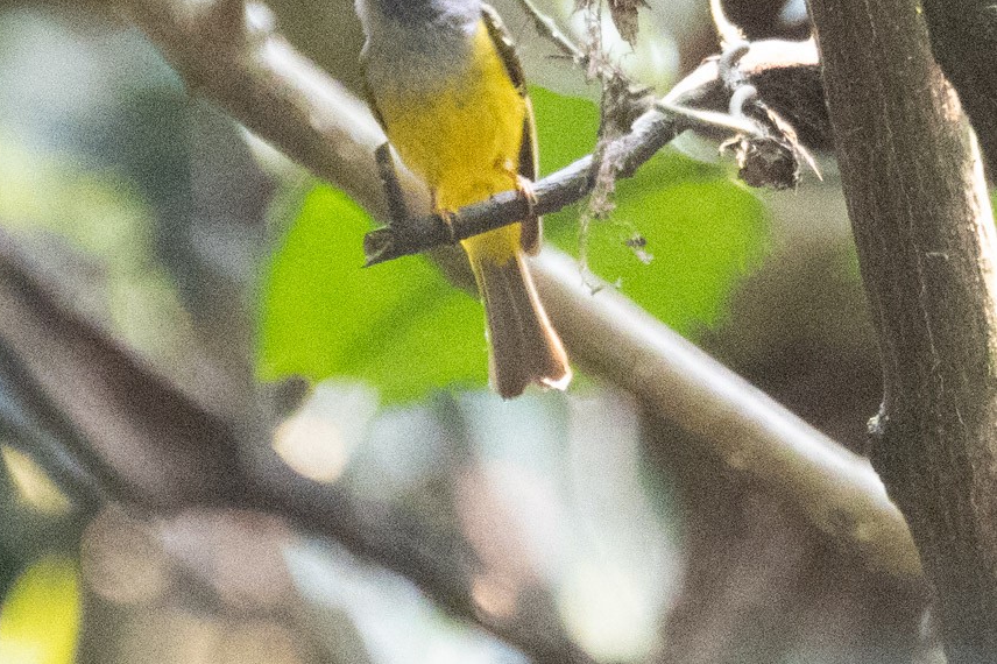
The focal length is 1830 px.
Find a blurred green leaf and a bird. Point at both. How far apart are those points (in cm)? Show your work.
Blurred green leaf: pixel (448, 324), depth ≈ 48.7 cm
Bird: pixel (460, 136), depth ≈ 46.8 cm
Gap in the image plane ≈ 4.9 cm
Depth gap = 48.7 - 46.8 = 1.9 cm
Total distance = √(gap in the image plane² + depth gap²) = √(4.9² + 1.9²) = 5.3 cm
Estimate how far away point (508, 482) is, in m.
0.485
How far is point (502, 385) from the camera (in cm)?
47.0
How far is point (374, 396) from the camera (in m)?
0.489
